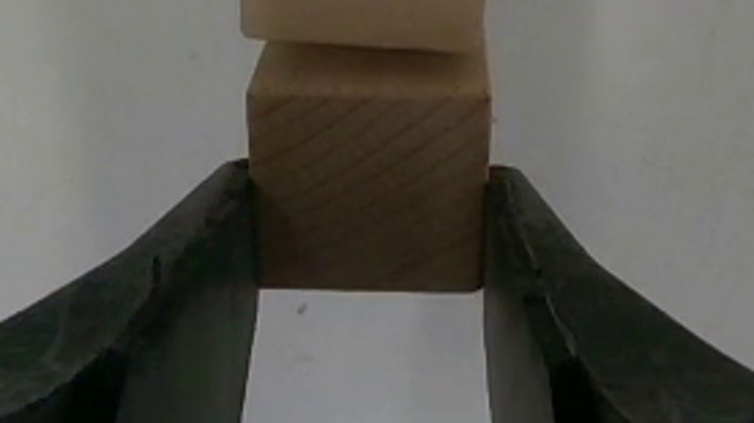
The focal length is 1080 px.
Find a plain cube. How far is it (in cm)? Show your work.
Location: (367, 173)
Opposite edges: (361, 291), (371, 51)
Size in pixels = sqrt((371 - 361)^2 + (291 - 51)^2) = 240 px
True size: about 3.2 cm
Distance = focal length * true size / size in pixels = 1080 * 3.2 / 240 = 14.4 cm
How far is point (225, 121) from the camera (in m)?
0.257
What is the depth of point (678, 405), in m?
0.071
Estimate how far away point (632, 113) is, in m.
0.252
